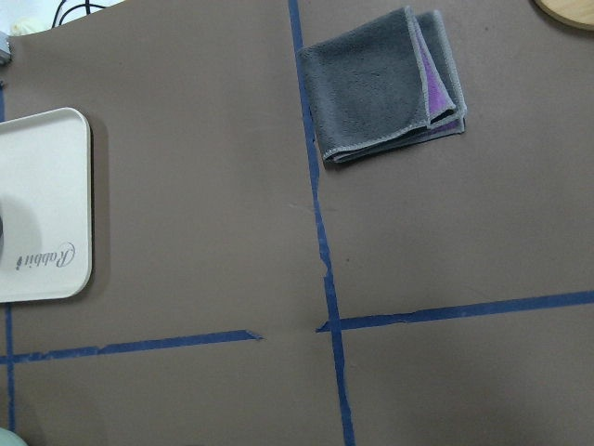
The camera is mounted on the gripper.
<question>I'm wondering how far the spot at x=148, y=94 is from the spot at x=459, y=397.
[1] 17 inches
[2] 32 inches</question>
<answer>1</answer>
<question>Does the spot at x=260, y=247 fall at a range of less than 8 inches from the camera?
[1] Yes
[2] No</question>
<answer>2</answer>
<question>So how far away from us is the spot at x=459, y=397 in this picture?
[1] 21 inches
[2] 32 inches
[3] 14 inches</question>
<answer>3</answer>
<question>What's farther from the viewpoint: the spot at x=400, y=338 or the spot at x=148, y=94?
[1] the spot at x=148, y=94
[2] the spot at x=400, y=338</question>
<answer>1</answer>
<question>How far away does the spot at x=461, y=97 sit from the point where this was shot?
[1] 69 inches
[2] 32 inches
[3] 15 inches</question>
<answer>3</answer>
